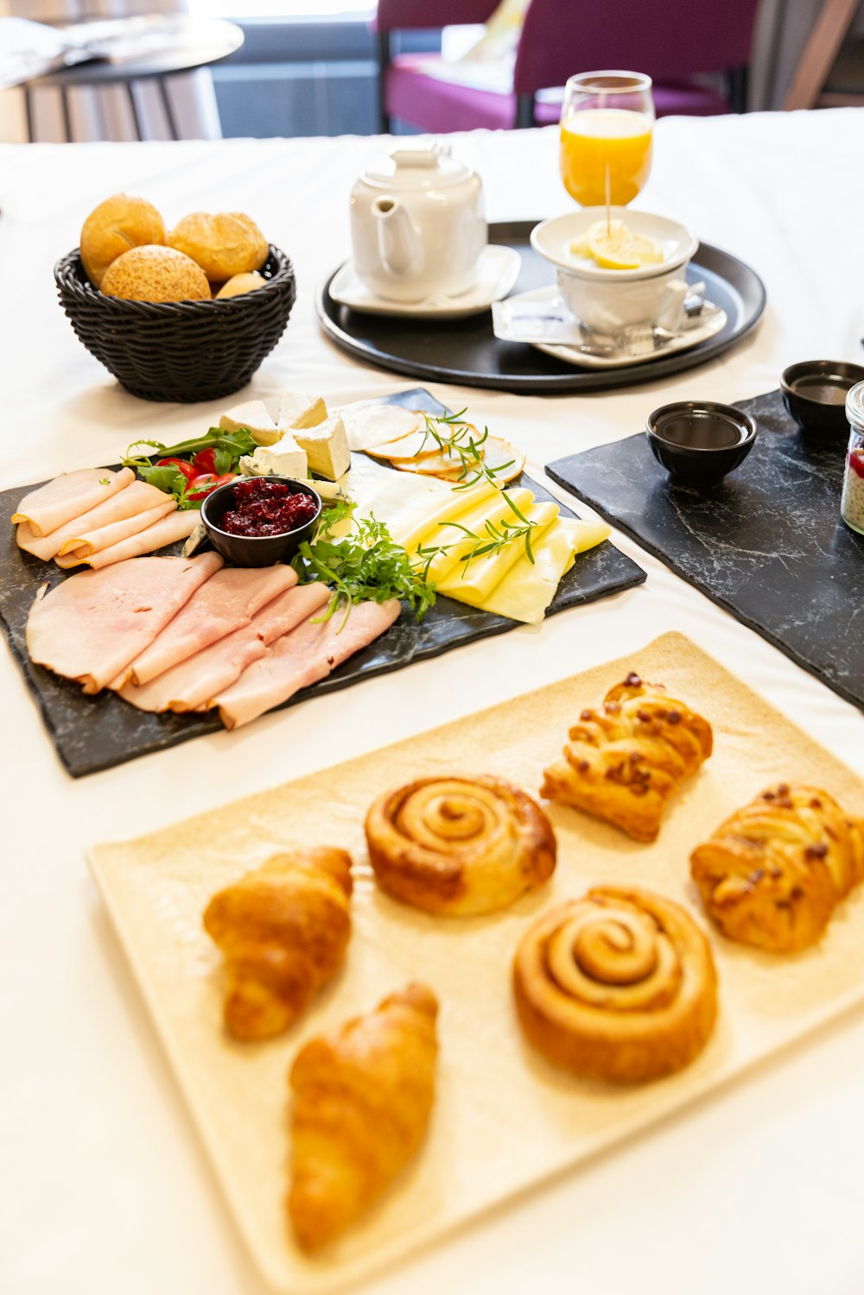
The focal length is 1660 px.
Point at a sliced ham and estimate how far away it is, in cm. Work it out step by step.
Position in the image: (225, 654)
Opposite edges: (139, 709), (326, 587)
Span in pixels = sqrt((326 - 139)^2 + (709 - 587)^2) = 223 px
Real span: about 12.3 cm
Depth = focal length * real span / span in pixels = 1660 * 12.3 / 223 = 91.6 cm
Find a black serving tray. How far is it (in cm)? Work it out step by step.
Position in the image: (522, 360)
Opposite edges: (332, 341), (759, 313)
Span in pixels = sqrt((759 - 332)^2 + (341 - 313)^2) = 428 px
Real span: about 32.0 cm
Depth = focal length * real span / span in pixels = 1660 * 32.0 / 428 = 124.1 cm
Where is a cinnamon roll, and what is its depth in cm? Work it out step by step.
Position in the image: (617, 984)
Opposite edges: (513, 963), (715, 1007)
Span in pixels = sqrt((715 - 513)^2 + (1007 - 963)^2) = 207 px
Real span: about 8.9 cm
Depth = focal length * real span / span in pixels = 1660 * 8.9 / 207 = 71.4 cm
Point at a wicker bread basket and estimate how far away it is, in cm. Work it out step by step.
Position in the image: (179, 333)
Opposite edges: (75, 331), (280, 333)
Span in pixels = sqrt((280 - 75)^2 + (333 - 331)^2) = 205 px
Real span: about 14.0 cm
Depth = focal length * real span / span in pixels = 1660 * 14.0 / 205 = 113.4 cm
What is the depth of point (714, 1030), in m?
0.72
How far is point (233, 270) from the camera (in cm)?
116.4
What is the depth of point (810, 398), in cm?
111.5
